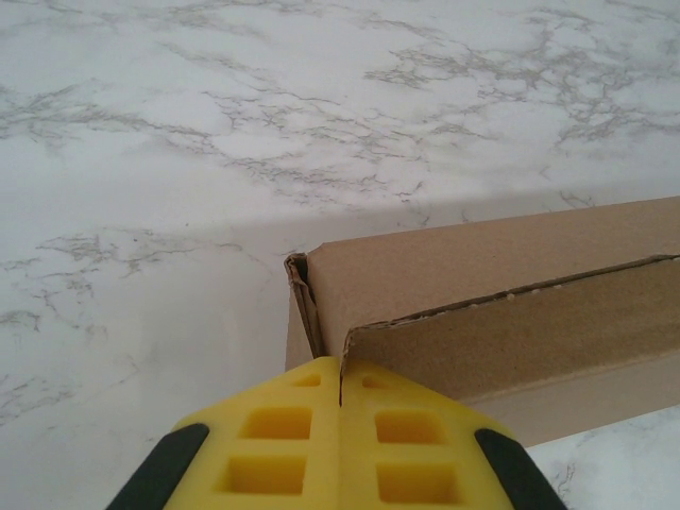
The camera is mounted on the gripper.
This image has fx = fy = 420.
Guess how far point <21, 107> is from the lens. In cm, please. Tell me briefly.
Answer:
Point <21, 107> lies at roughly 33.3 cm from the camera.
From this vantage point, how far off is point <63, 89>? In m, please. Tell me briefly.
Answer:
Point <63, 89> is at a depth of 0.348 m.
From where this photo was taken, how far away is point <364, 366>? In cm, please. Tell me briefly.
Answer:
Seen from the camera, point <364, 366> lies at a depth of 8.7 cm.
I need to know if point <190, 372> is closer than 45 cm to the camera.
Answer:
Yes.
